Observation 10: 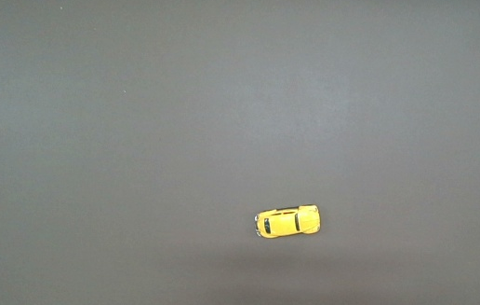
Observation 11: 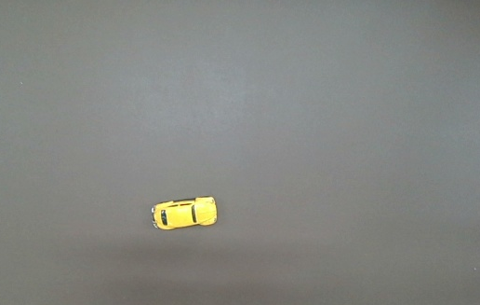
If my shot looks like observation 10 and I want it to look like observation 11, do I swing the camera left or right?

right

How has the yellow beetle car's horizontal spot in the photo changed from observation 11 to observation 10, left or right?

right

